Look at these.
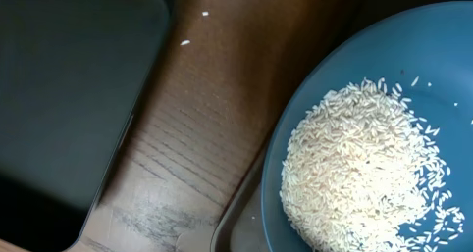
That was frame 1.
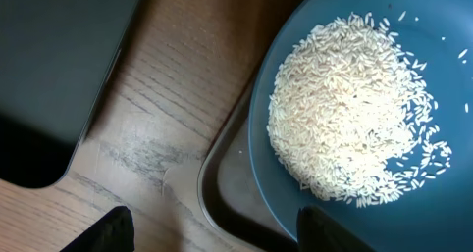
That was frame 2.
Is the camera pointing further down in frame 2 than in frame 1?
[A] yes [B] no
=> [A]
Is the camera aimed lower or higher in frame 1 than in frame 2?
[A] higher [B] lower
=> [A]
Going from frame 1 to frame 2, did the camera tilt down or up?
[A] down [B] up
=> [A]
